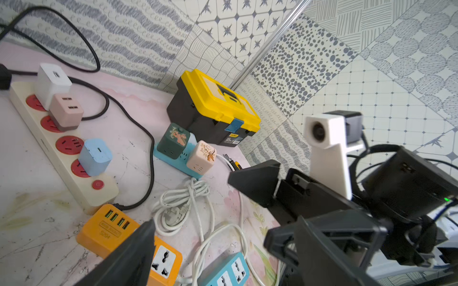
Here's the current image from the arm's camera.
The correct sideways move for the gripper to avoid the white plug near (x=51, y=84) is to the right.
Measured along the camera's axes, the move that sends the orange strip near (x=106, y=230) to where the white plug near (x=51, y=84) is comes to 9.6 centimeters to the left, 20.7 centimeters up and 1.3 centimeters forward.
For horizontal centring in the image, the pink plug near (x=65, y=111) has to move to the right.
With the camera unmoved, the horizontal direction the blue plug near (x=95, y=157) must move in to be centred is right.
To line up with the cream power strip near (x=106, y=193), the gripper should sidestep left.
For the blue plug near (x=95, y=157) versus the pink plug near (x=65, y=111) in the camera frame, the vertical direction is down.
